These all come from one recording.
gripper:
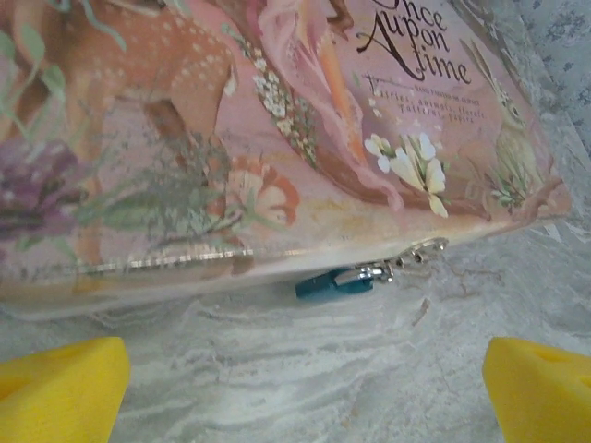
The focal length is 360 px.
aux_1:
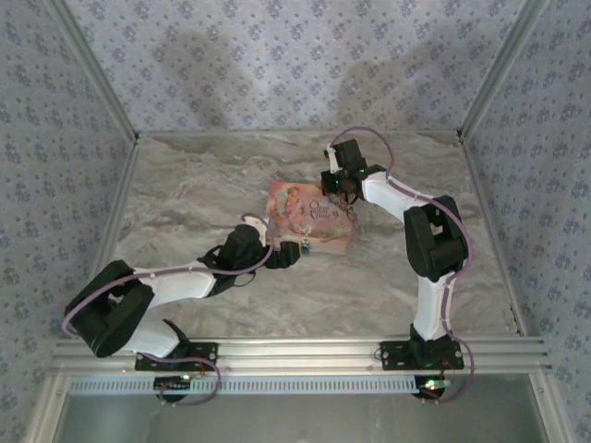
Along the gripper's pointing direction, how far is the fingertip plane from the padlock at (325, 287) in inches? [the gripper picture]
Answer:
2.3
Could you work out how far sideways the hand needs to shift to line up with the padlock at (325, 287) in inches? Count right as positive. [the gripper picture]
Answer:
0.3
